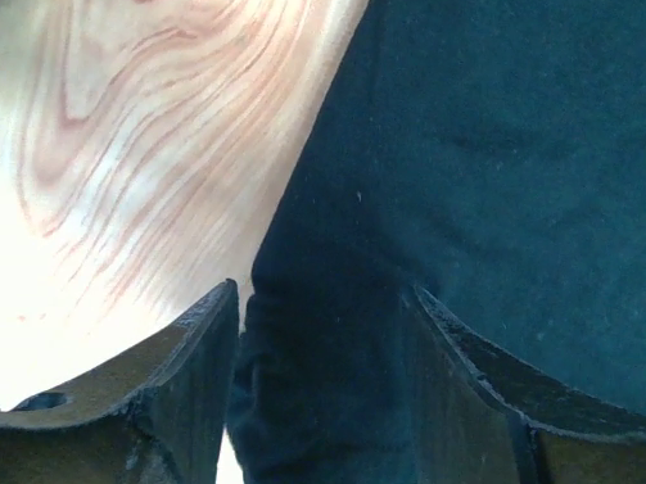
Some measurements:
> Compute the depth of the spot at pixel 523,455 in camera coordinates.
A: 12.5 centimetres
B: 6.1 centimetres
B
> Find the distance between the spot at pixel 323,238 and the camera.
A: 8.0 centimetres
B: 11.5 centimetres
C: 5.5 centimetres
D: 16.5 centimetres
D
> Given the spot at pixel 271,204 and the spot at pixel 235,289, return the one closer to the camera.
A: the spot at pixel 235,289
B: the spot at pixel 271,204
A
